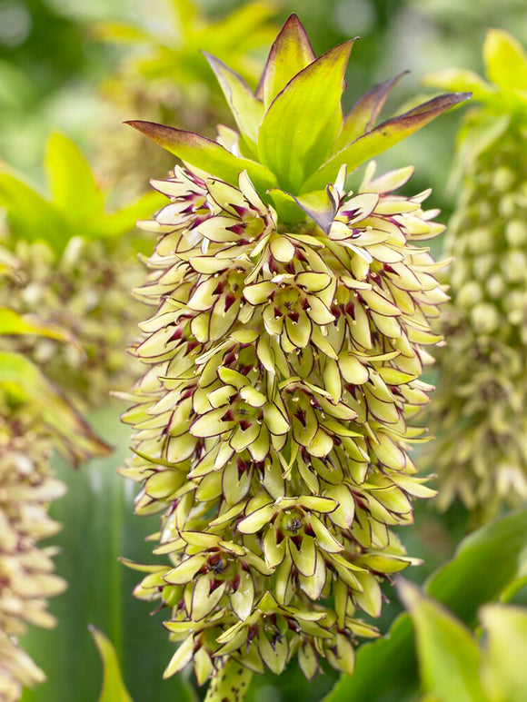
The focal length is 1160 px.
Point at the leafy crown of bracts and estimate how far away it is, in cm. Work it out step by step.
Pixel: (296, 126)
Edge pixels: (133, 126), (468, 93)
Span in pixels = √((468 − 133)² + (126 − 93)²) = 337 px
Actual span ≈ 9.0 cm
Depth = focal length × actual span ÷ span in pixels = 1160 × 9.0 ÷ 337 = 31.0 cm
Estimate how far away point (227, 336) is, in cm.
30.3
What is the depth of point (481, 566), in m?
0.36
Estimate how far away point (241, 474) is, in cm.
30.5
